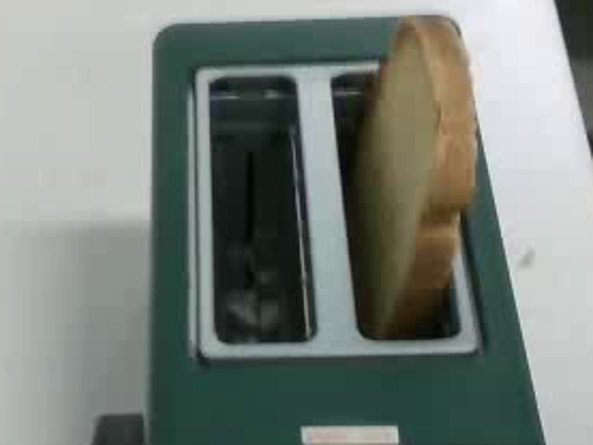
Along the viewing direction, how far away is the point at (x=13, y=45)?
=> I'd say 760 mm.
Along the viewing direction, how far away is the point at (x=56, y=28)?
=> I'd say 771 mm.
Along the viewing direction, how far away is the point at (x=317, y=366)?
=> I'd say 414 mm.
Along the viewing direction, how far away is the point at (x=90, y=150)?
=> I'd say 702 mm.
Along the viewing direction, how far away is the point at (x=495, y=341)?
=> I'd say 426 mm.
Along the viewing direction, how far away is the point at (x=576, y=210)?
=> I'd say 682 mm.
